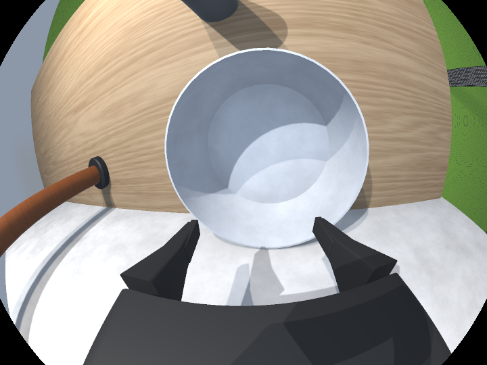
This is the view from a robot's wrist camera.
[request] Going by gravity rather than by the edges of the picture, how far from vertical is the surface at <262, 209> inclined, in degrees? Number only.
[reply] 20
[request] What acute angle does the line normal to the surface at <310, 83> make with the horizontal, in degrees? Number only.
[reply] 12
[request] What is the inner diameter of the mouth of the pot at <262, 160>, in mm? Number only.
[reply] 222
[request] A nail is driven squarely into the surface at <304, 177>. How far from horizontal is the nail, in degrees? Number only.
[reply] 90
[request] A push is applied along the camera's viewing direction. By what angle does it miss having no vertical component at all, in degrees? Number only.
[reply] 66
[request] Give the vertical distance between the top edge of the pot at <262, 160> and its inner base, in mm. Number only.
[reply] 89
